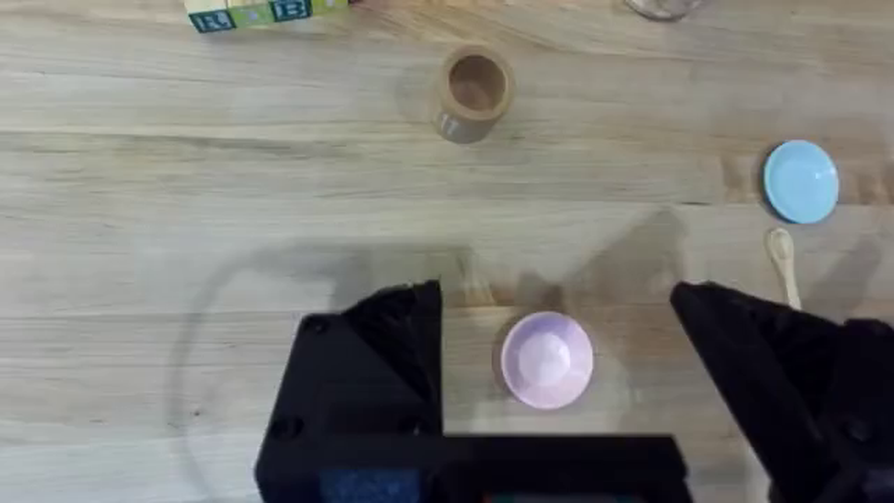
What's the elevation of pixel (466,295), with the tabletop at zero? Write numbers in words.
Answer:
Zero centimetres
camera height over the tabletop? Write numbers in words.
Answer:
Forty-two centimetres
